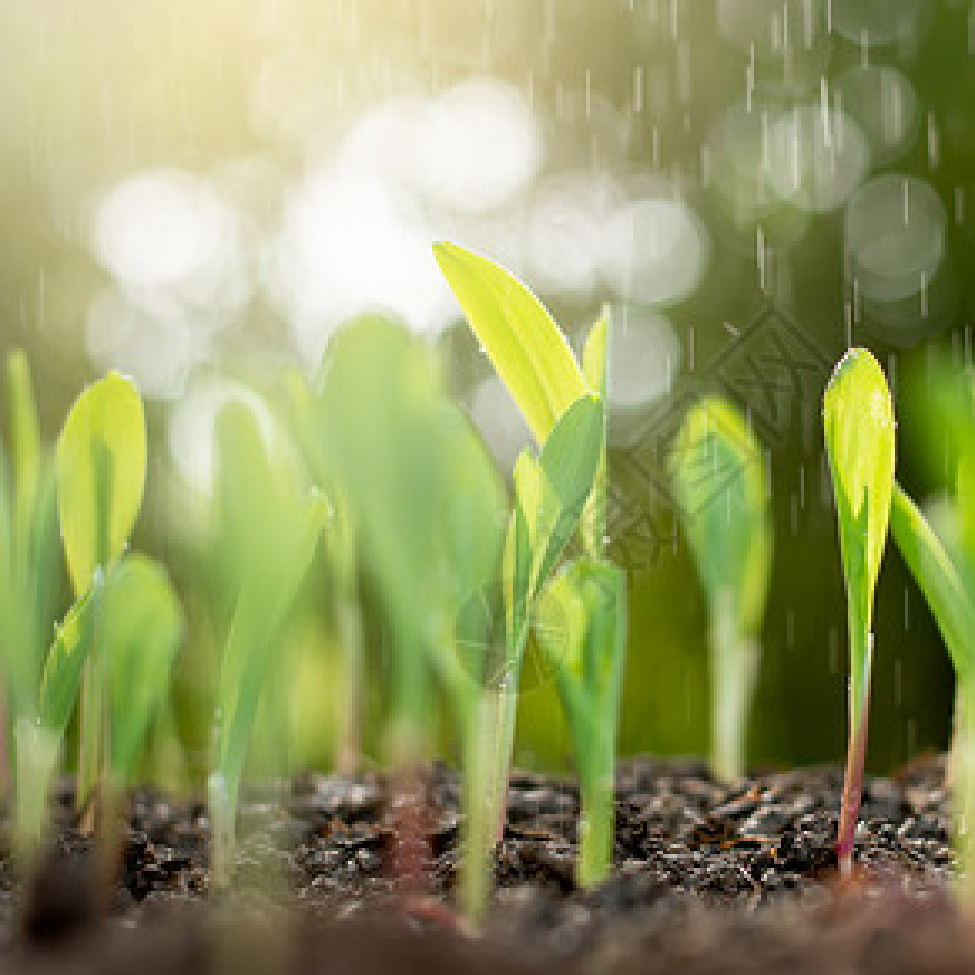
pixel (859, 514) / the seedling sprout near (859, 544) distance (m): 0.004
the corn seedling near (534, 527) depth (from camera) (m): 0.244
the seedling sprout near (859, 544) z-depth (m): 0.250
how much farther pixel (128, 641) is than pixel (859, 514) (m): 0.044
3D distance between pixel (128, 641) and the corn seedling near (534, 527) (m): 0.080
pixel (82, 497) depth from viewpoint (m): 0.270
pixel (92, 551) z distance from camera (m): 0.273
